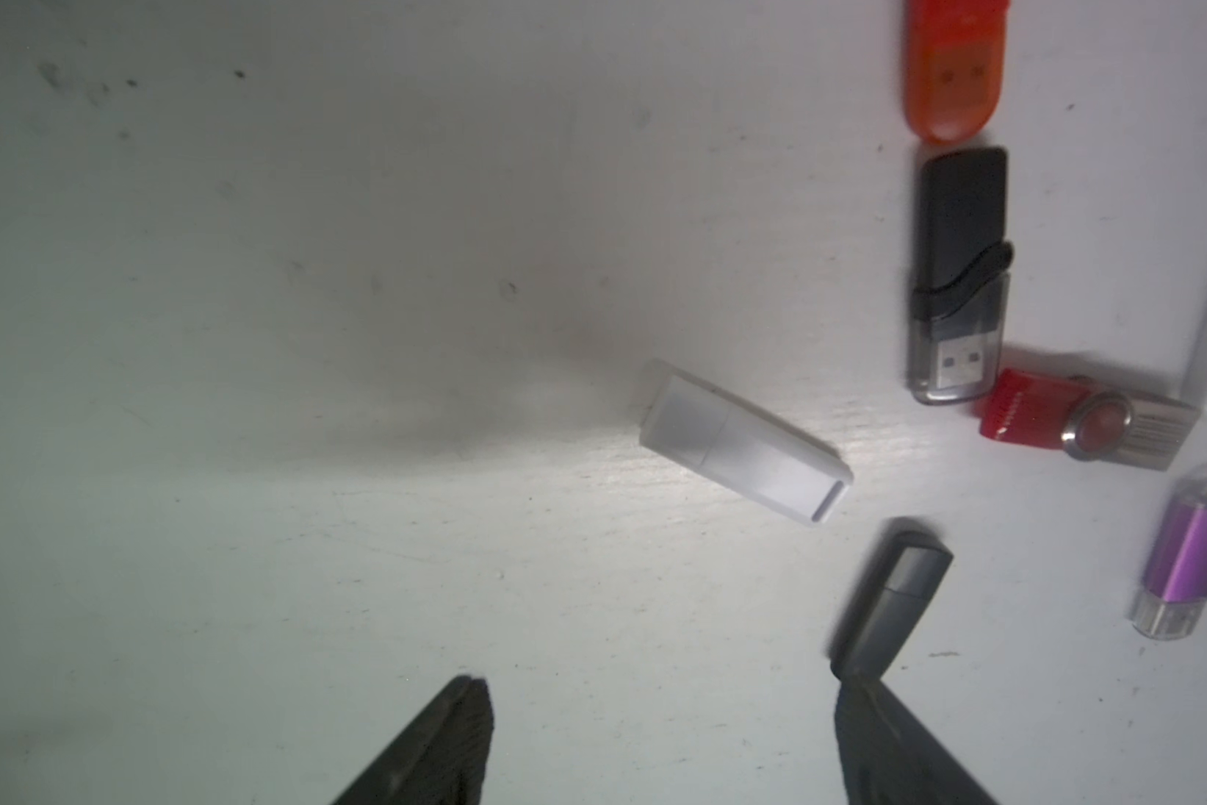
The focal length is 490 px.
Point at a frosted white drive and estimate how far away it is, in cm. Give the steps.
Location: (746, 452)
Endpoints: (652, 403), (841, 495)
Span in pixels = sqrt((841 - 652)**2 + (495 - 403)**2) = 210 px
True span ~ 5.5 cm
Depth = focal length * true span / span in pixels = 490 * 5.5 / 210 = 12.8 cm
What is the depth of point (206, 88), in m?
0.099
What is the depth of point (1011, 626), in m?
0.162
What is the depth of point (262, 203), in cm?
10.7
